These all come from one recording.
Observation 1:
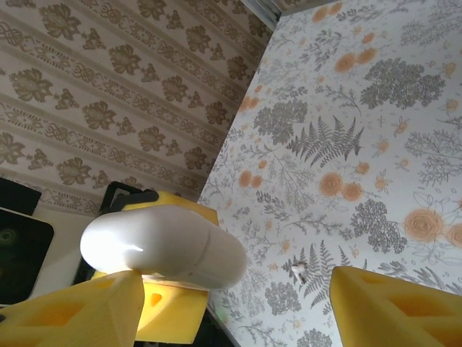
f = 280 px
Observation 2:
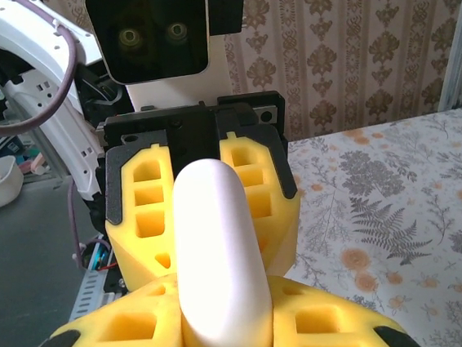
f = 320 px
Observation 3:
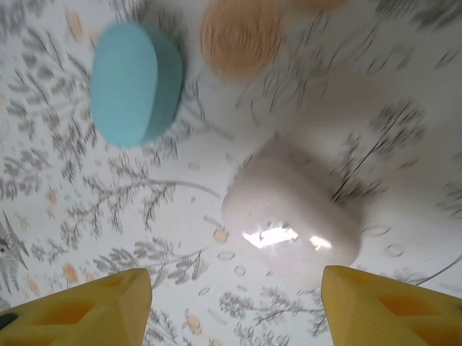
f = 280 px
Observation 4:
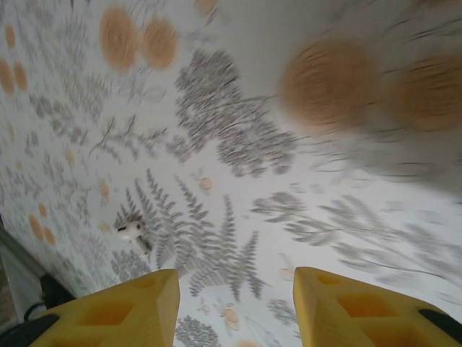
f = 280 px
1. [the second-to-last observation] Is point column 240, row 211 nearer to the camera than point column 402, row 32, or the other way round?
I'd say point column 402, row 32.
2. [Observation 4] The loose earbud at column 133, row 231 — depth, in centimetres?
Its depth is about 23.0 cm.
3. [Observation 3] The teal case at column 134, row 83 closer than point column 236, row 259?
yes
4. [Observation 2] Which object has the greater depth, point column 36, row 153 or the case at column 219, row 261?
Point column 36, row 153 is more distant.
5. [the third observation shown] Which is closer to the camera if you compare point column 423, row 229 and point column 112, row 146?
It looks like point column 423, row 229 is nearer.
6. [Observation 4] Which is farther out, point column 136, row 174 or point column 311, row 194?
Point column 136, row 174.
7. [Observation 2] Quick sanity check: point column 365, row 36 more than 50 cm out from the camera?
yes
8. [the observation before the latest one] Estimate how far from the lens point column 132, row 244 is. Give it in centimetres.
The camera is 19.4 cm from point column 132, row 244.
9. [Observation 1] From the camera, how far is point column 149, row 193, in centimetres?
Point column 149, row 193 sits about 14.6 cm away.
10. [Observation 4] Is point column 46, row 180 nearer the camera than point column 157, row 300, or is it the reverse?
Pretty sure it's point column 157, row 300.
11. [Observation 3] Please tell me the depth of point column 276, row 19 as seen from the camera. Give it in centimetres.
Approximately 11.6 cm.
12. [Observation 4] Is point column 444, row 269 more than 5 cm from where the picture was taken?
yes
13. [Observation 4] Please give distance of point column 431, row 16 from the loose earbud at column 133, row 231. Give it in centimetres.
The distance is about 22.6 cm.
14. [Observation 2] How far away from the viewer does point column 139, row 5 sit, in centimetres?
11.1 cm from the camera.
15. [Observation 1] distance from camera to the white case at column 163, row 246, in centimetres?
The depth is 8.2 cm.
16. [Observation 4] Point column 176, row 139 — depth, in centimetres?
Around 18.6 cm.
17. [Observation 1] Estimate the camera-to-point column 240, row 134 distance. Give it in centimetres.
It's roughly 70.6 cm from the lens.
